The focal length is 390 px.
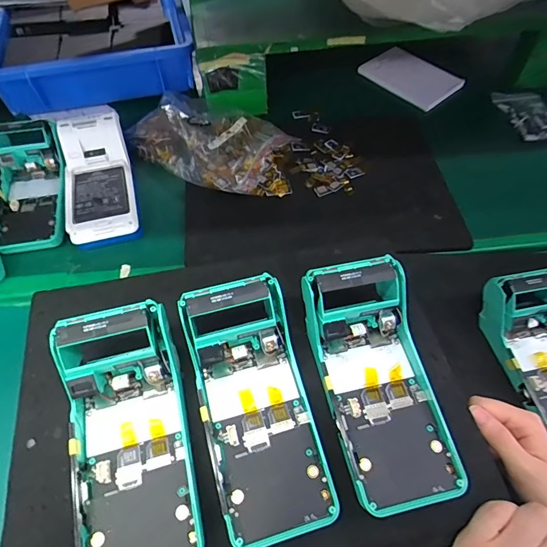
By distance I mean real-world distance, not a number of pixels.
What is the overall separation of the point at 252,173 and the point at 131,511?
0.38 m

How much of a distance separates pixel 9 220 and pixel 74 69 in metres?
0.24

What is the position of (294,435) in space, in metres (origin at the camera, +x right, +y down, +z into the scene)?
(0.015, 0.117, 0.281)

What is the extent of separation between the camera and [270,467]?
270 millimetres

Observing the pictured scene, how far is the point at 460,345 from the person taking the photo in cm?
42.5

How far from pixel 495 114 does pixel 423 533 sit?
0.65 meters

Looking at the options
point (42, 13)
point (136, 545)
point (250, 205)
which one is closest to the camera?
point (136, 545)

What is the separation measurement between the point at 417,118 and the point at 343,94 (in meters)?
0.17

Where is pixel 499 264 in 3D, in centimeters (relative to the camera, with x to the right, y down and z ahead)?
(28.4, -1.2, 48.7)

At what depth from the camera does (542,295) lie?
16.08 inches

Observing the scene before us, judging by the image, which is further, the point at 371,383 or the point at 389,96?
the point at 389,96

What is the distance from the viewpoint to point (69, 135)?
1.637 ft

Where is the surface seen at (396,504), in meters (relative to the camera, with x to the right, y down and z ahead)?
(0.081, 0.152, 0.256)

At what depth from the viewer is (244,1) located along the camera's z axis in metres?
0.60

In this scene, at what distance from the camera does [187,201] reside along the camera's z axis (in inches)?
19.55

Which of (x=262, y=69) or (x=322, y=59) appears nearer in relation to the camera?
(x=262, y=69)

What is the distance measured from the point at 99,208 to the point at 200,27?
30.8 cm

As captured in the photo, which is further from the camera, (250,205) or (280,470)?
(250,205)

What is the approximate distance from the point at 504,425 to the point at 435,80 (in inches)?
22.54

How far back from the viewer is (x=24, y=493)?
0.27 meters

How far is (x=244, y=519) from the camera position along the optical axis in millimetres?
252

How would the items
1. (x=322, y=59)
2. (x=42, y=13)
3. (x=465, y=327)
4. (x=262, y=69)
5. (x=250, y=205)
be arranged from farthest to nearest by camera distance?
(x=322, y=59) > (x=42, y=13) > (x=262, y=69) > (x=250, y=205) > (x=465, y=327)

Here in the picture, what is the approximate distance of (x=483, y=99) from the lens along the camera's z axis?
2.290 ft
